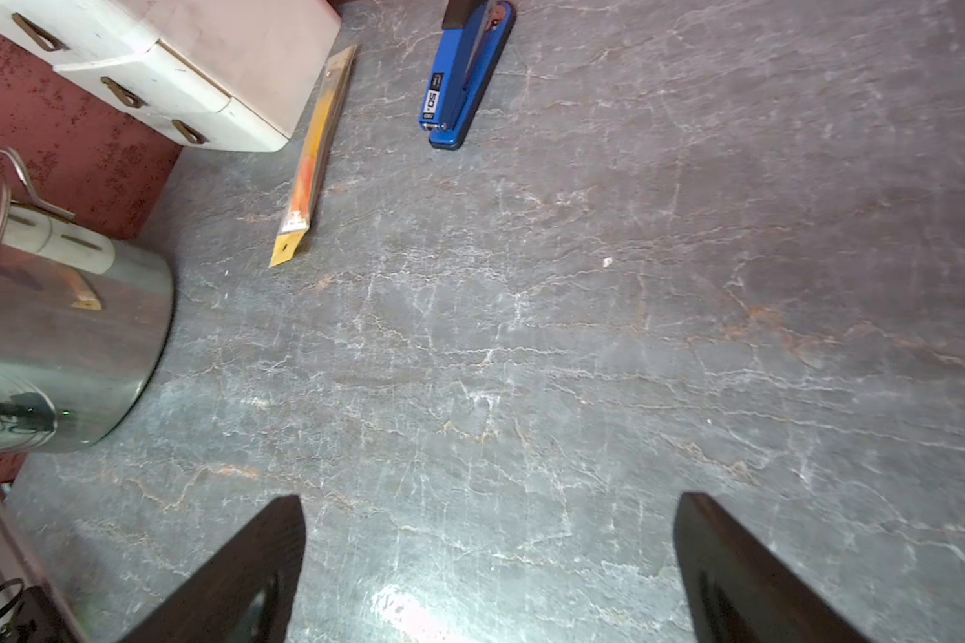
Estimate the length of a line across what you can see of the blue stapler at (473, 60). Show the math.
Actual size ≈ 5.7 cm
Edges: (438, 48), (494, 68)
Size in pixels = √((494 − 438)² + (68 − 48)²) = 59 px
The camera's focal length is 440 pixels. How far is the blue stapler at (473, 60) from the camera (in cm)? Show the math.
Distance = focal length × actual size / size in pixels = 440 × 5.7 / 59 = 42.5 cm
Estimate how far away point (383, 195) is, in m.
0.430
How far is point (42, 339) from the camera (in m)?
0.418
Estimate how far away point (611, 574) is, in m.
0.247
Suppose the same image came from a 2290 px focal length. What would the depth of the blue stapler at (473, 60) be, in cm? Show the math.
Distance = focal length × actual size / size in pixels = 2290 × 5.7 / 59 = 221.2 cm
